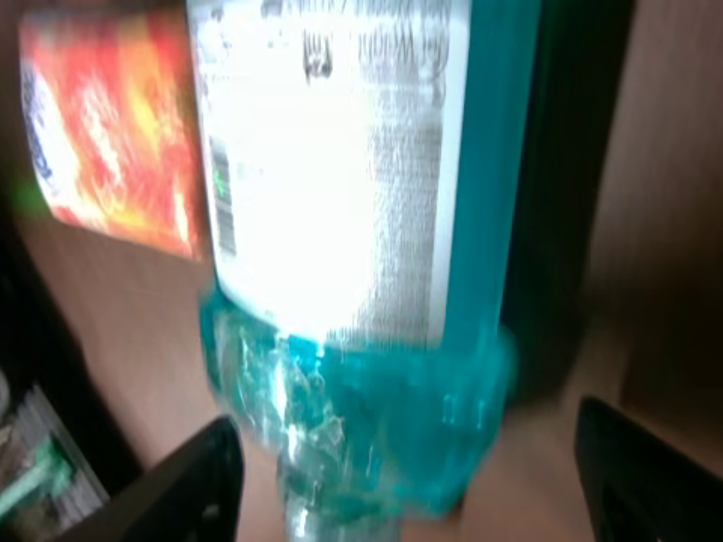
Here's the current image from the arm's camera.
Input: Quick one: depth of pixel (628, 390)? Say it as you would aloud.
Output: ninety-seven millimetres
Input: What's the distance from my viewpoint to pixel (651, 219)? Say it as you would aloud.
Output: eighty-five millimetres
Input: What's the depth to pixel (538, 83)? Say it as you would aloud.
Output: ninety millimetres
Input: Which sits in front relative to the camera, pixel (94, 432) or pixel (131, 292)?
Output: pixel (131, 292)
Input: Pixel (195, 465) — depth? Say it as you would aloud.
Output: seventy-seven millimetres
